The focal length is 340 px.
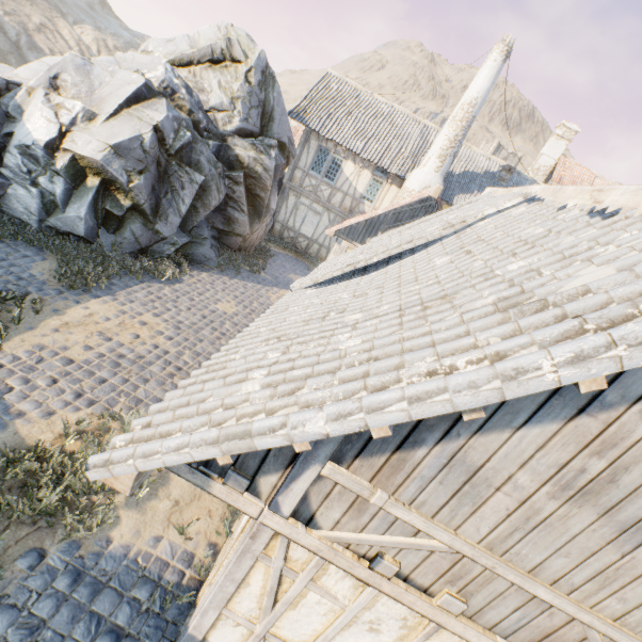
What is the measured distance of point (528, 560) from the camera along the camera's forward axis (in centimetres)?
198

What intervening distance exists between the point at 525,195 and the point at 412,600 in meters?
4.80

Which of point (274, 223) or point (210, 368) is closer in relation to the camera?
point (210, 368)

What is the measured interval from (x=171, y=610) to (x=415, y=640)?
3.04 metres

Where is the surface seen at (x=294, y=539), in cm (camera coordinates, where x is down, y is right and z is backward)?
(143, -17, -227)

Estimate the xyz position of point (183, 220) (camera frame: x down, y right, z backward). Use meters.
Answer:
(-3.41, -4.61, -11.52)

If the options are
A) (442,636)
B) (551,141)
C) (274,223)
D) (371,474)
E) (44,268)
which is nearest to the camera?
(371,474)

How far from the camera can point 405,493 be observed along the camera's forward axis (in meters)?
2.00

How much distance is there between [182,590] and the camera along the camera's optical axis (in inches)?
170

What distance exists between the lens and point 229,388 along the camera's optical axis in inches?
95.6

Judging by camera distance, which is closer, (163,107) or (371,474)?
(371,474)

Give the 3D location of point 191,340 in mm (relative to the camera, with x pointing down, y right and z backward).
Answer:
(474, -3164, -8414)

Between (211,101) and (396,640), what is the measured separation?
1447cm

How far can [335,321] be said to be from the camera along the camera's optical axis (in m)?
3.31

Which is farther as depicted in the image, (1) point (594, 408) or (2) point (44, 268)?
(2) point (44, 268)

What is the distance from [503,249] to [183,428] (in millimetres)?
3032

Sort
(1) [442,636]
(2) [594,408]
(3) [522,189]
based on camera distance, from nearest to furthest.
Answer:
(2) [594,408]
(1) [442,636]
(3) [522,189]

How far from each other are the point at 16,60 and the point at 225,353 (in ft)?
155

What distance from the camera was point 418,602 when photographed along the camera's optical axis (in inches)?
87.5

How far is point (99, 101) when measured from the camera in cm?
979

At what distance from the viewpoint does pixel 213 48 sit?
1204cm

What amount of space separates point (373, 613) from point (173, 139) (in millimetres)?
12230

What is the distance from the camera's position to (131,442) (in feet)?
7.32
